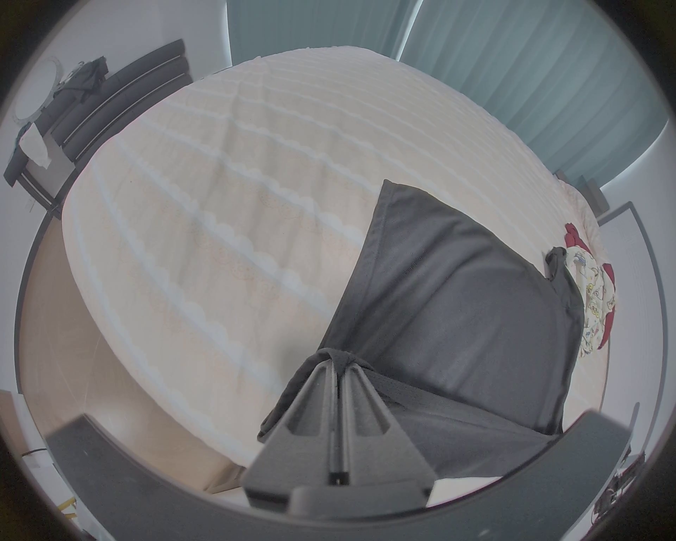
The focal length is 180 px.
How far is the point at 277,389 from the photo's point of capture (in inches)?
5.15

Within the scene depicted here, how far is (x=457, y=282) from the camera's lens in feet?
0.621

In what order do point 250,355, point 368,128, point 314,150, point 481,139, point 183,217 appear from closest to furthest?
point 250,355 → point 183,217 → point 314,150 → point 368,128 → point 481,139

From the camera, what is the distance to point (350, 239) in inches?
7.39

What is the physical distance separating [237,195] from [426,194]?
0.229m

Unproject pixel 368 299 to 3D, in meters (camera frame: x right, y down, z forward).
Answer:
(0.029, 0.026, 0.166)

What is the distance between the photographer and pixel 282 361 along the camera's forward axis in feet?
0.455

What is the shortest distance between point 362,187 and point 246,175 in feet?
0.469

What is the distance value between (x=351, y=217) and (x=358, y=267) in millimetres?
59

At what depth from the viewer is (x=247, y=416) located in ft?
0.388

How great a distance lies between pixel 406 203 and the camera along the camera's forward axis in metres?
0.203

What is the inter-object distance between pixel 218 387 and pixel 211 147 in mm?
297

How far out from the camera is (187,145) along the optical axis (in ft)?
0.642

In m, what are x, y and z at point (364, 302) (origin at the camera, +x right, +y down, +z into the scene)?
(0.024, 0.029, 0.165)

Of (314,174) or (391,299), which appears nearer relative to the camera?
(391,299)

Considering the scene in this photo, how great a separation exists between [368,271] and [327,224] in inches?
2.55

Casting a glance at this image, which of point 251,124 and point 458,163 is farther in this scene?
point 458,163

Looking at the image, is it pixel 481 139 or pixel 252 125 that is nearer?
pixel 252 125

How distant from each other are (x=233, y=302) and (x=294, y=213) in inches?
4.18

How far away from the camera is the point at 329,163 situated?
0.219 m

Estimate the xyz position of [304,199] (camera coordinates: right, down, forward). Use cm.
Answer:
(-3.6, -7.9, 19.3)

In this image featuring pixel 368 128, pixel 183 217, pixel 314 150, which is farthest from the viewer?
pixel 368 128

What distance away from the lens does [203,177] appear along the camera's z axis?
0.597 ft
